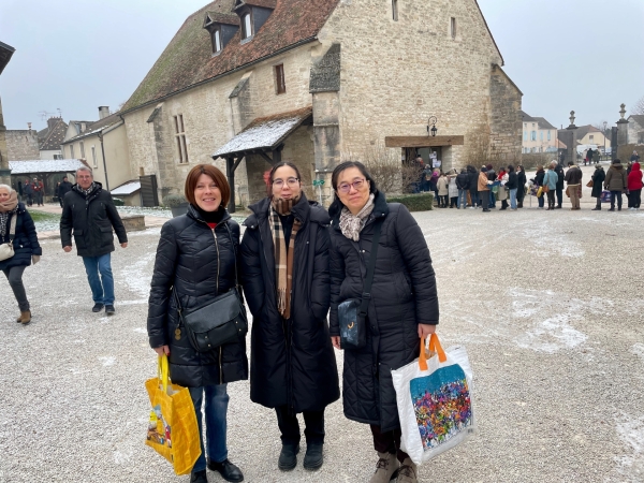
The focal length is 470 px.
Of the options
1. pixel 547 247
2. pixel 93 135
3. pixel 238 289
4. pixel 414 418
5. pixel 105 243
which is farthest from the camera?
pixel 93 135

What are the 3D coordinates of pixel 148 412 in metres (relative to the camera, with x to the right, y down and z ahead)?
(-1.34, 1.32, 3.59)

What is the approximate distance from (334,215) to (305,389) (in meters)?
1.04

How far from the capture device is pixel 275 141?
598 inches

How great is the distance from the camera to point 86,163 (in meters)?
34.6

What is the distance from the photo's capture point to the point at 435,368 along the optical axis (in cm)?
241

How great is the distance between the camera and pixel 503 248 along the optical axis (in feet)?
29.6

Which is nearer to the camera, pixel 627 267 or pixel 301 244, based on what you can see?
pixel 301 244

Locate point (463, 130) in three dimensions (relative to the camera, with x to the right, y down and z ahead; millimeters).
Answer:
(5943, -4677, 19594)

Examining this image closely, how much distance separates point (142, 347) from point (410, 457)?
3462 mm

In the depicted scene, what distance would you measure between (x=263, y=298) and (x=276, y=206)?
549 millimetres

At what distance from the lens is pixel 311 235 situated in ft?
8.95

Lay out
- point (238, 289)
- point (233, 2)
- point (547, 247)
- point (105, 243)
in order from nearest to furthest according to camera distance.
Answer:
point (238, 289), point (105, 243), point (547, 247), point (233, 2)

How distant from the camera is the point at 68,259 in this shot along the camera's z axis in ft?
33.6

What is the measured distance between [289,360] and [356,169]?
1.18 m

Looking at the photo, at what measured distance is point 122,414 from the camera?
3564mm

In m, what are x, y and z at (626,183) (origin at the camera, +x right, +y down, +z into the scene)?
(8.44, -1.62, 12.91)

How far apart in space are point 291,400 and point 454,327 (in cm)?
285

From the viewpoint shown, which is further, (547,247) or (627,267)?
(547,247)

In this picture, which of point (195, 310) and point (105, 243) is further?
point (105, 243)

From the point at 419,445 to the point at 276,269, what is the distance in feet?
3.97

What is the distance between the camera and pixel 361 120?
16.8 meters

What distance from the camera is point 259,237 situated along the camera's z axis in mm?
2756
